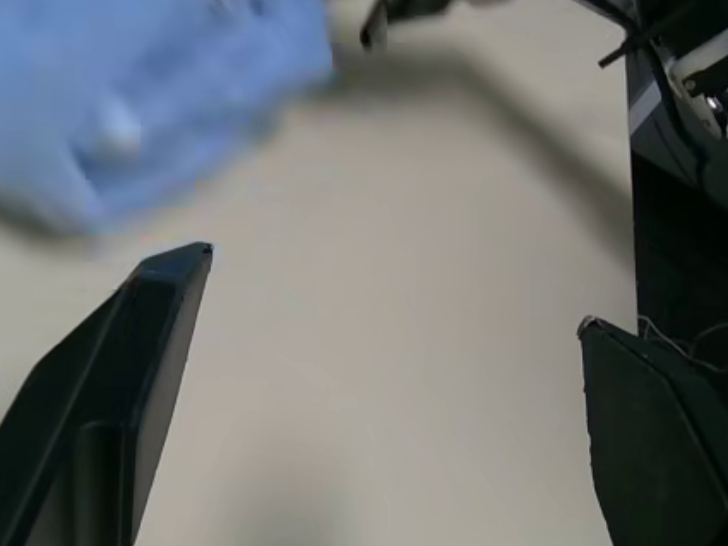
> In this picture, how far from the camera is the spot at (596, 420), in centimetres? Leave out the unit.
11.5
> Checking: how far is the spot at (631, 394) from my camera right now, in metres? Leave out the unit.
0.106
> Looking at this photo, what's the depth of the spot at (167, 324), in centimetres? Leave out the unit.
9.4
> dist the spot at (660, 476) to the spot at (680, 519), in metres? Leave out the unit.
0.007
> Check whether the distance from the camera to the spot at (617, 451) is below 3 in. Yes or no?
no
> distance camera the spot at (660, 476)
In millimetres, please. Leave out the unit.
95
